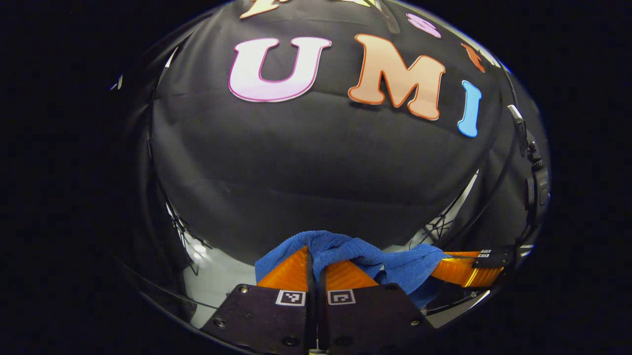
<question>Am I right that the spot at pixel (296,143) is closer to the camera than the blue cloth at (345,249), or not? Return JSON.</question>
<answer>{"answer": false}</answer>
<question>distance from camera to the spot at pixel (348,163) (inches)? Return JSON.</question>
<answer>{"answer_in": 17.9}</answer>
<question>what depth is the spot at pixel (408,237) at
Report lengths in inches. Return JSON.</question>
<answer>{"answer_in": 22.9}</answer>
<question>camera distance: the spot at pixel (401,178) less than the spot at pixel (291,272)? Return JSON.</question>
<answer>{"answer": false}</answer>
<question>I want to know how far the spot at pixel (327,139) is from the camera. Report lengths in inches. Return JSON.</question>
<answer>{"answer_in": 16.4}</answer>
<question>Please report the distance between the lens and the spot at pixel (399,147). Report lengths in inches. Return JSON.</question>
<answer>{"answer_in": 17.1}</answer>
